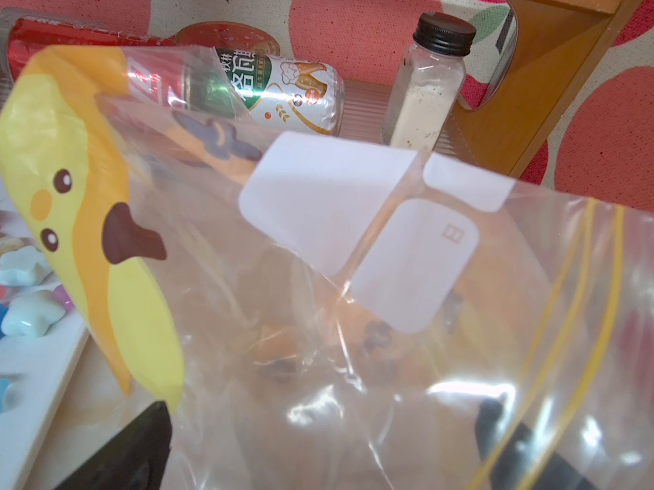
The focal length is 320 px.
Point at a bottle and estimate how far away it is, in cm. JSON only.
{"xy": [429, 81], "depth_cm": 24.0}
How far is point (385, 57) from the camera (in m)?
0.414
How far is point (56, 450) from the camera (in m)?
0.133
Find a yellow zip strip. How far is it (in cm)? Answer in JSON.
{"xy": [523, 489], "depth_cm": 7.9}
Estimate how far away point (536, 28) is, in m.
0.263
